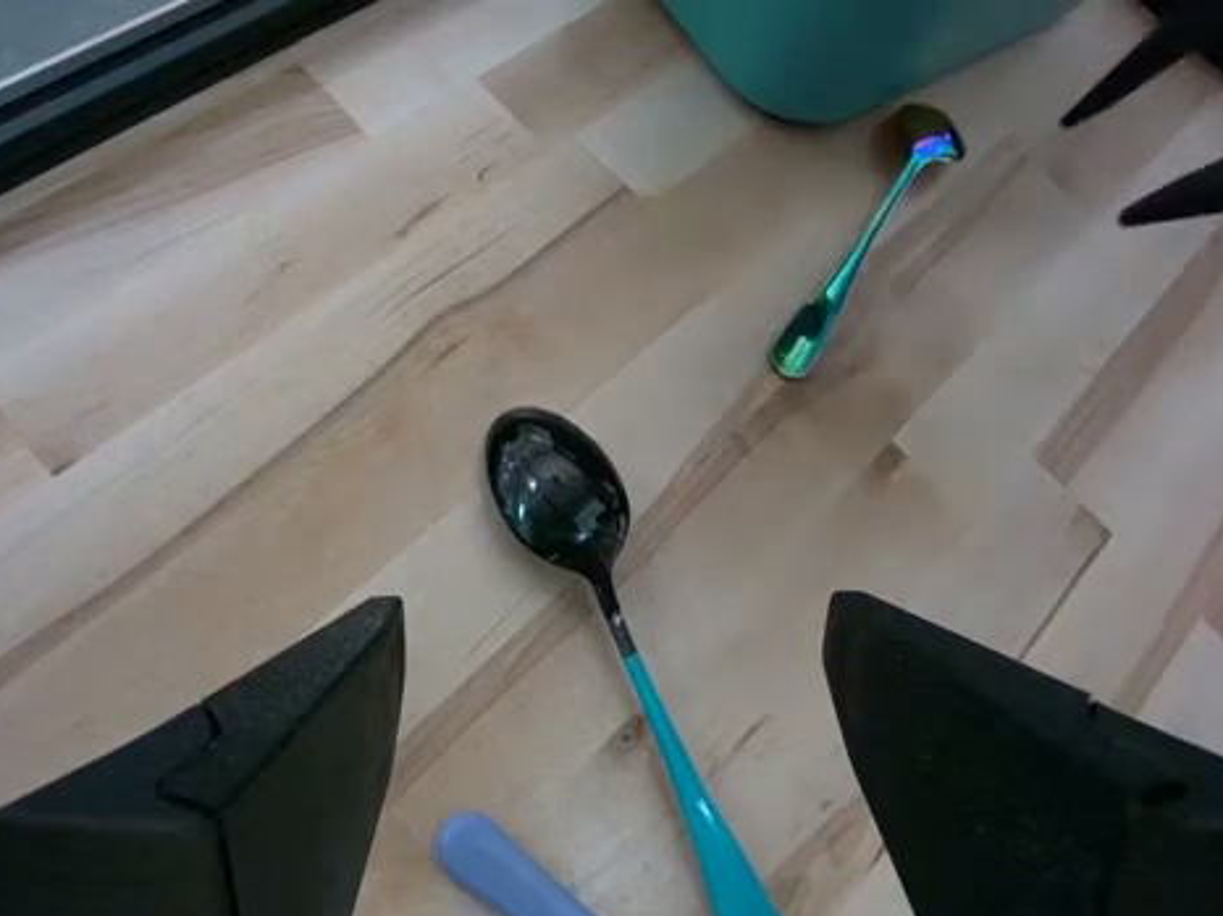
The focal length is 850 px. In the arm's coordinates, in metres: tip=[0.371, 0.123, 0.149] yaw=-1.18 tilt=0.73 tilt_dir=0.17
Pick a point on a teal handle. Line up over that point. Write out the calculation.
Teal handle: at (728, 870)
Going straight down, the gripper lands at: (472, 729)
Error right in the picture ≈ 0.078 m
Error up in the picture ≈ -0.041 m
Picture right, in the arm's axes = (cos(yaw), sin(yaw)) = (cos(-1.18), sin(-1.18)) = (0.381, -0.925)
Picture up, in the arm's axes = (-sin(yaw), cos(yaw)) = (0.925, 0.381)
Move = error right · picture right + error up · picture up = 0.078 · (0.381, -0.925) + (-0.041) · (0.925, 0.381) = (-0.008, -0.088) m
Goal = tip + move = (0.371, 0.123) + (-0.008, -0.088) = (0.363, 0.035) m
Distance to move = √((-0.008)² + (-0.088)²) = 0.088 m
Lined up already (within 0.02 m)? 0.088 ≥ 0.02, so no
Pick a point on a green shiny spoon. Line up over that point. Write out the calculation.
Green shiny spoon: at (927, 129)
Going straight down, the gripper lands at: (472, 729)
Error right in the picture ≈ 0.193 m
Error up in the picture ≈ 0.257 m
Picture right, in the arm's axes = (cos(yaw), sin(yaw)) = (cos(-1.18), sin(-1.18)) = (0.381, -0.925)
Picture up, in the arm's axes = (-sin(yaw), cos(yaw)) = (0.925, 0.381)
Move = error right · picture right + error up · picture up = 0.193 · (0.381, -0.925) + 0.257 · (0.925, 0.381) = (0.311, -0.081) m
Goal = tip + move = (0.371, 0.123) + (0.311, -0.081) = (0.682, 0.042) m
Distance to move = √(0.311² + (-0.081)²) = 0.321 m
Lined up already (within 0.02 m)? 0.321 ≥ 0.02, so no
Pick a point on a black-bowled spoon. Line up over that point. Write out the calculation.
Black-bowled spoon: at (560, 489)
Going straight down, the gripper lands at: (472, 729)
Error right in the picture ≈ 0.025 m
Error up in the picture ≈ 0.074 m
Picture right, in the arm's axes = (cos(yaw), sin(yaw)) = (cos(-1.18), sin(-1.18)) = (0.381, -0.925)
Picture up, in the arm's axes = (-sin(yaw), cos(yaw)) = (0.925, 0.381)
Move = error right · picture right + error up · picture up = 0.025 · (0.381, -0.925) + 0.074 · (0.925, 0.381) = (0.078, 0.005) m
Goal = tip + move = (0.371, 0.123) + (0.078, 0.005) = (0.449, 0.128) m
Distance to move = √(0.078² + 0.005²) = 0.078 m
Lined up already (within 0.02 m)? 0.078 ≥ 0.02, so no
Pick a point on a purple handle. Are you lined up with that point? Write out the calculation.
Purple handle: at (489, 864)
Going straight down, the gripper lands at: (472, 729)
Error right in the picture ≈ 0.006 m
Error up in the picture ≈ -0.038 m
Picture right, in the arm's axes = (cos(yaw), sin(yaw)) = (cos(-1.18), sin(-1.18)) = (0.381, -0.925)
Picture up, in the arm's axes = (-sin(yaw), cos(yaw)) = (0.925, 0.381)
Move = error right · picture right + error up · picture up = 0.006 · (0.381, -0.925) + (-0.038) · (0.925, 0.381) = (-0.033, -0.020) m
Goal = tip + move = (0.371, 0.123) + (-0.033, -0.020) = (0.338, 0.103) m
Distance to move = √((-0.033)² + (-0.020)²) = 0.039 m
Lined up (within 0.02 m)? 0.039 ≥ 0.02, so no
